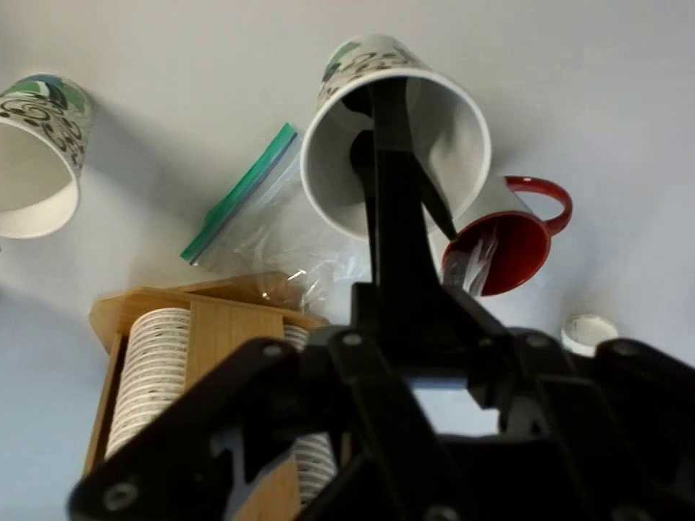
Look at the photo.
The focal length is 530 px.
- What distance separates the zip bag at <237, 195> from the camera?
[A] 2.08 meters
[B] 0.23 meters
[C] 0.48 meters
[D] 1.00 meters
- C
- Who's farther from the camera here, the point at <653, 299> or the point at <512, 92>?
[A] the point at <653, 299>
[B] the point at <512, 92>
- A
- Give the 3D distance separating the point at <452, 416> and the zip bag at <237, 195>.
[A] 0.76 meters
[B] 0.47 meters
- B
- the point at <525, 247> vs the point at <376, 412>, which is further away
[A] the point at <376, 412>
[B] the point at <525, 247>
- B
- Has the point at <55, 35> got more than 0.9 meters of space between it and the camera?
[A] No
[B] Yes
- A
